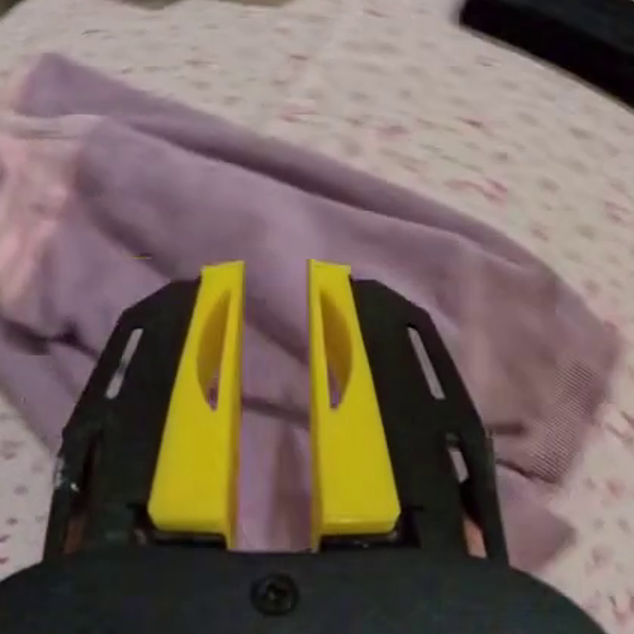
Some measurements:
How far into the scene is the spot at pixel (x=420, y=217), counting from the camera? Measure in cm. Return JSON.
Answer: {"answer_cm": 28.4}
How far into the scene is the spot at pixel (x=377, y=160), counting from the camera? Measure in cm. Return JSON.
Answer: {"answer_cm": 34.3}
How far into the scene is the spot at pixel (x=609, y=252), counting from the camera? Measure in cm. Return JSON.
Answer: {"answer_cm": 31.0}
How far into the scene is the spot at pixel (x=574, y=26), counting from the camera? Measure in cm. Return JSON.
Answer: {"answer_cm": 36.1}
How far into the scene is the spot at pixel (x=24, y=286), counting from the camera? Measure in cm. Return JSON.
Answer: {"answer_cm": 26.3}
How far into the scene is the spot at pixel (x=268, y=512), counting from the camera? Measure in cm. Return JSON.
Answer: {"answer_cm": 22.9}
